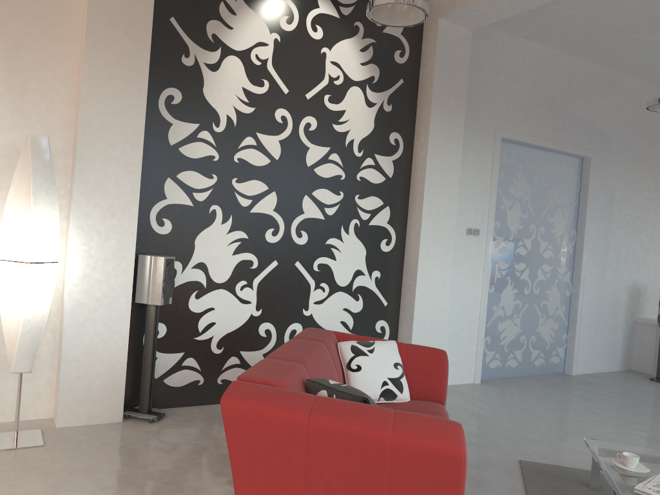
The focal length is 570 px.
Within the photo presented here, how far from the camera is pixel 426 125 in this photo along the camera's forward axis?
5.02m

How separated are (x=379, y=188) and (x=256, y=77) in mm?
1421

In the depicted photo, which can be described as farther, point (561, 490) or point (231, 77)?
point (231, 77)

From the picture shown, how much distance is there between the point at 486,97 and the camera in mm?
5582

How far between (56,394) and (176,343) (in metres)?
0.84

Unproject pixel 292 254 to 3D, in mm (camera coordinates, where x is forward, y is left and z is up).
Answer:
(4595, 303, -54)

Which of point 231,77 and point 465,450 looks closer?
point 465,450

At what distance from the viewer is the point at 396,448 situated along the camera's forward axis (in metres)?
2.04

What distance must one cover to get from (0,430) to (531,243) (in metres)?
5.09

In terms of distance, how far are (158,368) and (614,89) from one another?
5817mm

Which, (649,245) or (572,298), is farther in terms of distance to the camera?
(649,245)

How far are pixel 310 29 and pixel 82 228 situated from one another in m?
2.35

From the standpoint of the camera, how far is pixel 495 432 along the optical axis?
421 cm

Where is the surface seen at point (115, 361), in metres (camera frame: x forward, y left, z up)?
(3.75, 1.41, -0.75)

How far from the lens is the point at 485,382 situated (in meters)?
5.77

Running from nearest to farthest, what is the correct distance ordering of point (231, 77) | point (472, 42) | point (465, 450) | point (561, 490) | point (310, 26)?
point (465, 450), point (561, 490), point (231, 77), point (310, 26), point (472, 42)

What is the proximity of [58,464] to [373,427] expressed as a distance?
1.97 metres

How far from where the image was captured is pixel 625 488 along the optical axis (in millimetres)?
2617

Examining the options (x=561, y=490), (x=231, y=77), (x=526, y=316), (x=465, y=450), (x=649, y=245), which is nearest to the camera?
(x=465, y=450)

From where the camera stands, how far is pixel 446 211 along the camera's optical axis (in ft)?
16.9

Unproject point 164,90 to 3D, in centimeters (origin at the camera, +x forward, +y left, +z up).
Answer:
(401, 116, 110)

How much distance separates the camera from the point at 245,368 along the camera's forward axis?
4.44 metres

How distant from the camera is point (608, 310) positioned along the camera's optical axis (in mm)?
6781
